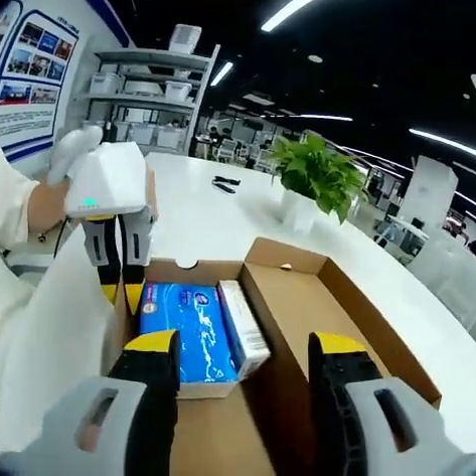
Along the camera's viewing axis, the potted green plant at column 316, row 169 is sixty centimetres out.
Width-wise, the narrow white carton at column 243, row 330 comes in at three centimetres.
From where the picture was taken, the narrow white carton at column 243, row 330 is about twenty-one centimetres away.
